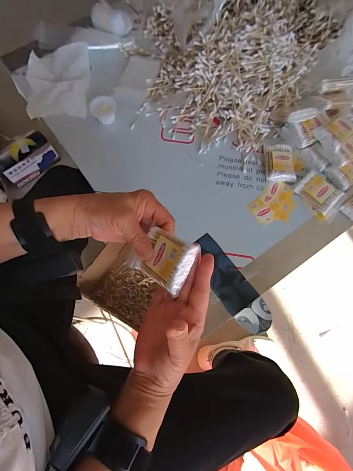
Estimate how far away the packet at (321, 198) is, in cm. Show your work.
Edges: (302, 178), (335, 211)
Real size ≈ 8.8 cm
Size in pixels = sqrt((335 - 302)^2 + (211 - 178)^2) = 47 px
Focal length ≈ 250 px
Distance from the camera = focal length * real size / size in pixels = 250 * 8.8 / 47 = 46.8 cm
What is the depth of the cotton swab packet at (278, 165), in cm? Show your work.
Edges: (280, 144), (280, 181)
Real size ≈ 7.3 cm
Size in pixels = 181 - 144 = 37 px
Distance from the camera = focal length * real size / size in pixels = 250 * 7.3 / 37 = 49.3 cm
